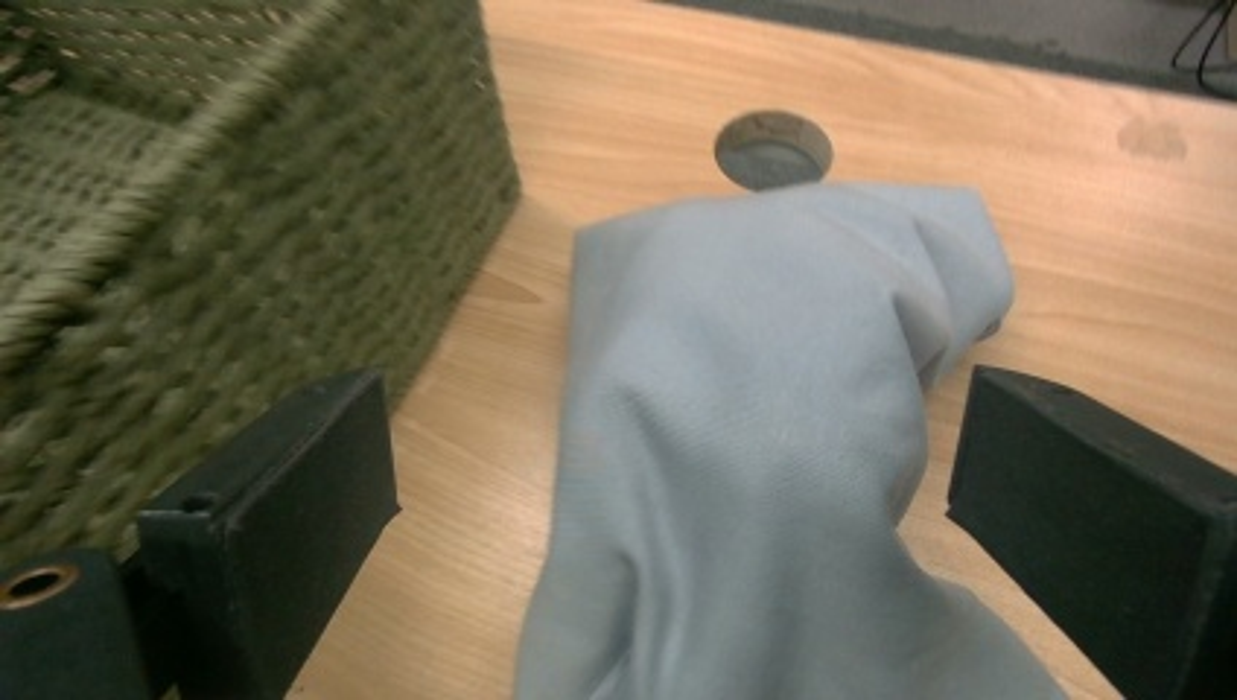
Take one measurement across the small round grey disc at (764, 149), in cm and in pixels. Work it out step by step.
True size: about 4.9 cm
Endpoints: (714, 158), (826, 139)
Apparent size = sqrt((826 - 714)^2 + (158 - 139)^2) = 114 px
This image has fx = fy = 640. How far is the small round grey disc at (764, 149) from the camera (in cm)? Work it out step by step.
Depth = focal length * true size / apparent size = 640 * 4.9 / 114 = 27.5 cm
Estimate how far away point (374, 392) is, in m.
0.085
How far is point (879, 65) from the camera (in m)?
0.293
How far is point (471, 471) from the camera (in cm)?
21.0
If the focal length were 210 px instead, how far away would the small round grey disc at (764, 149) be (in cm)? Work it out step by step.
Depth = focal length * true size / apparent size = 210 * 4.9 / 114 = 9.0 cm
